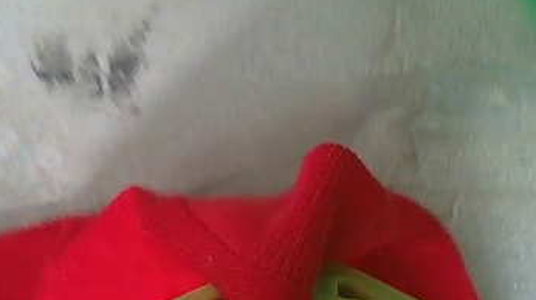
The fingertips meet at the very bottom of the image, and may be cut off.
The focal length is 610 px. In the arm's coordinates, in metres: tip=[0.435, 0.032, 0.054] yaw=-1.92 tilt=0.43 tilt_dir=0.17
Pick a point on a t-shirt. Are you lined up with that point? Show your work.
T-shirt: at (321, 190)
Where the gripper would land: (334, 214)
Gap right in the image ≈ 0.004 m
Gap up in the image ≈ 0.016 m
Image right, in the arm's axes = (cos(yaw), sin(yaw)) = (cos(-1.92), sin(-1.92)) = (-0.342, -0.940)
Image up, in the arm's axes = (-sin(yaw), cos(yaw)) = (0.940, -0.342)
Move = gap right · image right + gap up · image up = 0.004 · (-0.342, -0.940) + 0.016 · (0.940, -0.342) = (0.014, -0.009) m
Target = tip + move = (0.435, 0.032) + (0.014, -0.009) = (0.449, 0.023) m
Length of the move = √(0.014² + (-0.009)²) = 0.017 m
Lined up (within 0.02 m)? 0.017 < 0.02, so yes
